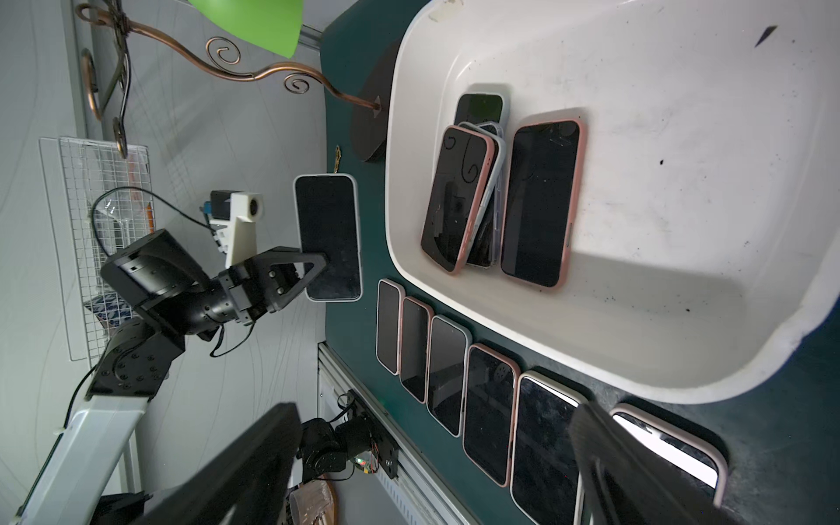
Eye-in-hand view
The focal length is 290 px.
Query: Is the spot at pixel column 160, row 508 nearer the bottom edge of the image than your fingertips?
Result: Yes.
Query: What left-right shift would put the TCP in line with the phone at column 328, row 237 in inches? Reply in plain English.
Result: It comes to 4.7 inches left.
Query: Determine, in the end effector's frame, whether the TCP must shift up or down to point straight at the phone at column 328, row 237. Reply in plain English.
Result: Go down.
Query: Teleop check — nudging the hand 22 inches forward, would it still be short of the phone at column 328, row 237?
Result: No
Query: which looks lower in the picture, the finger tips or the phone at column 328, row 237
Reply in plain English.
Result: In the picture, the finger tips appear lower than the phone at column 328, row 237.
